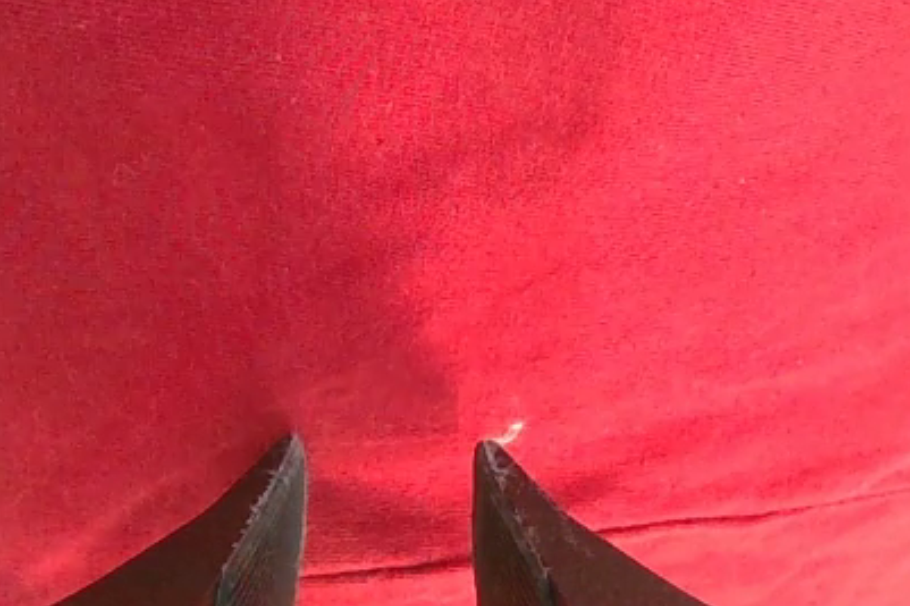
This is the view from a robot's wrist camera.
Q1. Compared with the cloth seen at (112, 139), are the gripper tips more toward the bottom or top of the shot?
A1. bottom

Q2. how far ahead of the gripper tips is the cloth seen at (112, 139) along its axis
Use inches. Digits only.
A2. 0.5

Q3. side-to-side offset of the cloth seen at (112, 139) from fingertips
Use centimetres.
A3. 3.5 left

